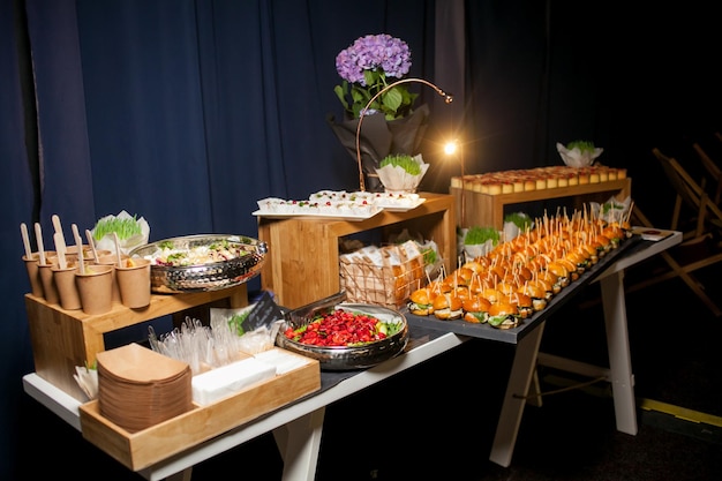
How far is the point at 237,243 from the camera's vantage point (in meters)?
1.77

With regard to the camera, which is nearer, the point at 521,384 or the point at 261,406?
the point at 261,406

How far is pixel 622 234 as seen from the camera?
2.68 metres

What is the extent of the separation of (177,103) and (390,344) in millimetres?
1203

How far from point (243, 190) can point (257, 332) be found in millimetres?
1087

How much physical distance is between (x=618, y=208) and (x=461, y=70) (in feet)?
3.75

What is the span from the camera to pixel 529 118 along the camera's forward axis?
14.4 feet

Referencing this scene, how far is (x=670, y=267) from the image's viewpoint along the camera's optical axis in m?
4.37

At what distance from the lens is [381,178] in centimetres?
227

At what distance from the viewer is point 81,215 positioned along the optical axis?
6.68 ft

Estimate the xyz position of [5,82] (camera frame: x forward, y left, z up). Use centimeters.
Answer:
(188, 96, 42)

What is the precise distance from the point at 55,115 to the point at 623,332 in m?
2.19

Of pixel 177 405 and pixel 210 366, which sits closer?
pixel 177 405

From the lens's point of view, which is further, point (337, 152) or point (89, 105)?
point (337, 152)

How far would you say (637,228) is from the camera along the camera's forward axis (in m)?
3.06

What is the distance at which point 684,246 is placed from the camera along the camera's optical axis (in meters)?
4.41

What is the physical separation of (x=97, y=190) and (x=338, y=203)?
74cm

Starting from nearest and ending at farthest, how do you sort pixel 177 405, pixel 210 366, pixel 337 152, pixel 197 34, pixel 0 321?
pixel 177 405 < pixel 210 366 < pixel 0 321 < pixel 197 34 < pixel 337 152

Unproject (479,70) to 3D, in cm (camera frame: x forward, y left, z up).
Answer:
(387, -66, 94)

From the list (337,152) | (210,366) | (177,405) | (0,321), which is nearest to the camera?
(177,405)

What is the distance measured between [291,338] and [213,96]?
115 cm

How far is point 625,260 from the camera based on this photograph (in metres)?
2.60

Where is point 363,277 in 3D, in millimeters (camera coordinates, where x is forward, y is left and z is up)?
(1975, -8, -104)
